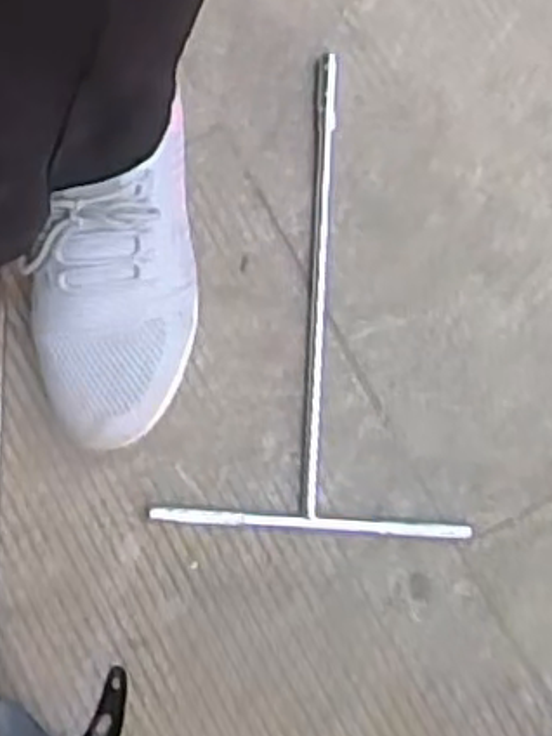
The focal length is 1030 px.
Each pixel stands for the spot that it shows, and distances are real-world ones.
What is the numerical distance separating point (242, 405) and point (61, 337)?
124 millimetres

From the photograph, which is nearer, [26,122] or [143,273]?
[26,122]

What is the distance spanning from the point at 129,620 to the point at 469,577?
0.666 ft

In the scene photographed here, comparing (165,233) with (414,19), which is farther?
(414,19)

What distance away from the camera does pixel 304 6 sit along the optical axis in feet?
2.184

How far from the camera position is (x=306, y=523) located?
0.634 metres

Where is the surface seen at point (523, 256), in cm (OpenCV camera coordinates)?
(15.3, -7.2, 67.0)

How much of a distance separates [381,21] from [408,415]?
0.257m

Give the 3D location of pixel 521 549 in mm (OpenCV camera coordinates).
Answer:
(144, 106, 658)

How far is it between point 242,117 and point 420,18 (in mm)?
140

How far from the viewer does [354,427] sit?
0.646 meters

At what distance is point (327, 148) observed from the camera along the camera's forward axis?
65.7cm

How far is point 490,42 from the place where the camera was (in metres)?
0.687

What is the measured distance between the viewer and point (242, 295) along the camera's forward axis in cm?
64.5

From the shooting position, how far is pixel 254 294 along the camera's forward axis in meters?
0.646

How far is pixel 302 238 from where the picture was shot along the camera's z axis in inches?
25.70

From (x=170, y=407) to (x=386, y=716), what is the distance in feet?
0.705

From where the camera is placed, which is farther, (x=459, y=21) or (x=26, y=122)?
(x=459, y=21)

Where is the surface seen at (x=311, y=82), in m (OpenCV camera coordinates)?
(0.023, -0.185, 0.659)

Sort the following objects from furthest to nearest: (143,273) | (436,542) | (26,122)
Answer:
(436,542) > (143,273) > (26,122)

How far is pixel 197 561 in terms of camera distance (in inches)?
24.71

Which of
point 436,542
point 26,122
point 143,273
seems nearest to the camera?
point 26,122

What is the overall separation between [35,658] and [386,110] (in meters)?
0.403
